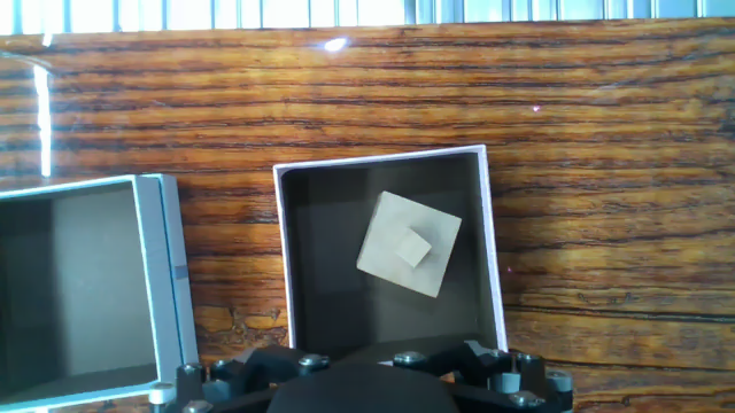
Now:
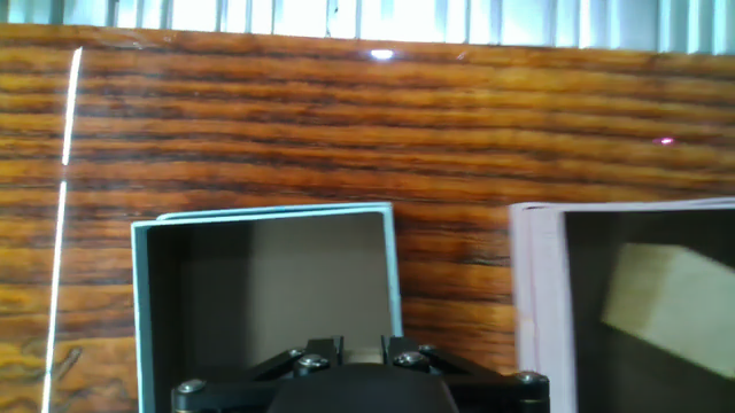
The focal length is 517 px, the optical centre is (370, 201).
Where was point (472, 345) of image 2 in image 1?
[257, 293]
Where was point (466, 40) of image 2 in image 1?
[238, 26]
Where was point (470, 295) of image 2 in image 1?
[254, 250]
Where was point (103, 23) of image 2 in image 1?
out of view
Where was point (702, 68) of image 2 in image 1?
[444, 36]
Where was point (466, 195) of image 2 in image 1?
[246, 163]
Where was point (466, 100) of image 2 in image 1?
[241, 79]
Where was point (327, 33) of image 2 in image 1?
[117, 27]
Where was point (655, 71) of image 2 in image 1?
[405, 42]
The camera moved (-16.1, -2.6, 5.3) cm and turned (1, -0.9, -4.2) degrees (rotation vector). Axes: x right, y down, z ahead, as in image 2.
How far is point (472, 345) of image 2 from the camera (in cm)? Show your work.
Match in image 1: (257, 293)
Lens distortion: small
Corrected for the turn = (257, 293) rotated by (-1, 0.9, 4.2) degrees = (258, 294)
Disparity in x = 258 - 472 = -214 px
Pixels from centre = 258 - 370 = -112 px
Depth = (focal length * move right - pixels from centre * move ahead) / disparity = (517 * (-16.1) - (-112) * 5.3) / (-214) = (-8323.7 - (-593.6)) / (-214) = -7730.1 / (-214) = 36.1 cm
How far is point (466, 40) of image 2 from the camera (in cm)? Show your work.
Match in image 1: (238, 26)
Lens distortion: small
Corrected for the turn = (238, 26) rotated by (-1, 0.9, 4.2) degrees = (260, 28)
Disparity in x = 260 - 466 = -206 px
Pixels from centre = 260 - 370 = -110 px
Depth = (focal length * move right - pixels from centre * move ahead) / disparity = (517 * (-16.1) - (-110) * 5.3) / (-206) = (-8323.7 - (-583)) / (-206) = -7740.7 / (-206) = 37.6 cm
